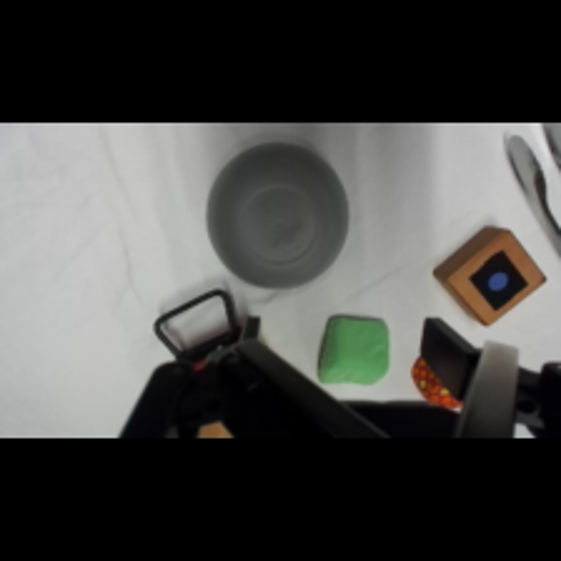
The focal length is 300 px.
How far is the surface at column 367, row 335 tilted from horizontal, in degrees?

39

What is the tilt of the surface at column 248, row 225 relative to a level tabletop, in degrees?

4

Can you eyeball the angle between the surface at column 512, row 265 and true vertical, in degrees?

89

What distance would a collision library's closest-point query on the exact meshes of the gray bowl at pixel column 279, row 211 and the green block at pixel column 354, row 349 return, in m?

0.072

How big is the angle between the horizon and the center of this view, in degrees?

75

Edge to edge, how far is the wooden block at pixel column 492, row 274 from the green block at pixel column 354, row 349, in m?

0.084

